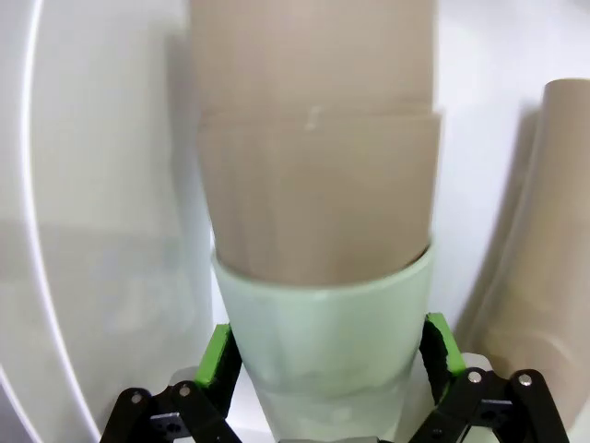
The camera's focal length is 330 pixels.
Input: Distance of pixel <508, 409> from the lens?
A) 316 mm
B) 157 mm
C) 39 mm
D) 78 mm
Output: D)
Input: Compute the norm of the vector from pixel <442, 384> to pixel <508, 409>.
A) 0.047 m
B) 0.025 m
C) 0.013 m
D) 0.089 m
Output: B)
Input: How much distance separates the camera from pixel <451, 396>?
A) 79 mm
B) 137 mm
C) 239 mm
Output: A)
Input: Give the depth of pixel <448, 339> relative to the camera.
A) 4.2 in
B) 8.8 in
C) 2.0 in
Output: A)
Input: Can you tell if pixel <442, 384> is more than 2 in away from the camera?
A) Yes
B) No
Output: A)
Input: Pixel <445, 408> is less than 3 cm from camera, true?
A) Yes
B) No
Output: B)
